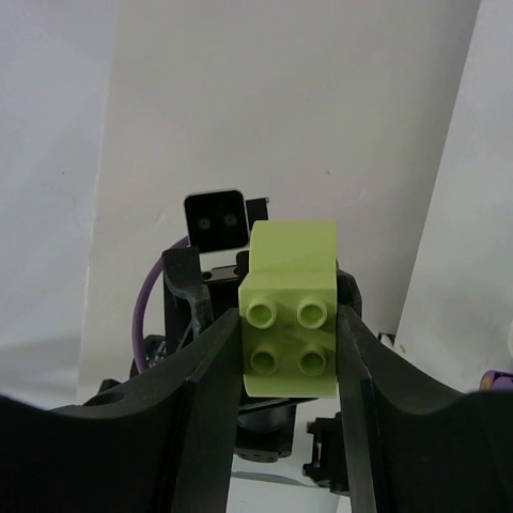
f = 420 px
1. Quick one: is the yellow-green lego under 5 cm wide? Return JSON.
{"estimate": true}
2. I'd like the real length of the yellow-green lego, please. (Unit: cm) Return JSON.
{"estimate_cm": 6.3}
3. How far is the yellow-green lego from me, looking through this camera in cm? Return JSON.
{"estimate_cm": 13.5}
